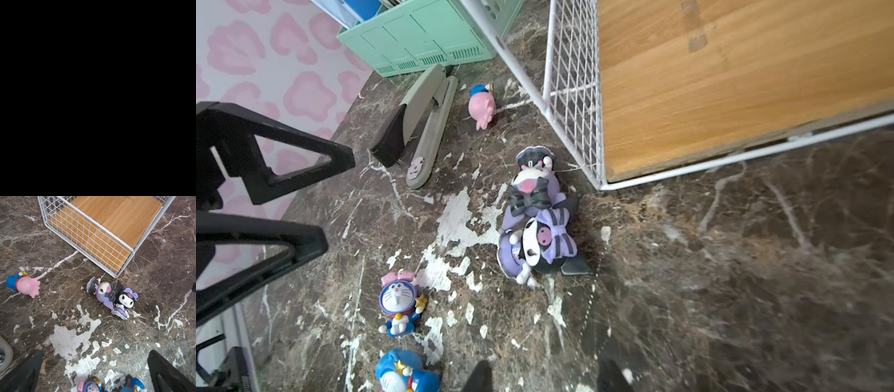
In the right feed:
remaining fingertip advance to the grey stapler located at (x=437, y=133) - 29.3 centimeters
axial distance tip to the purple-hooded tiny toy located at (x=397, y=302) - 12.5 centimeters
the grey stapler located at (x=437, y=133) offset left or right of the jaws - left 12.9 centimeters
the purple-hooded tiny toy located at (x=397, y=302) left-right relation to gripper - left
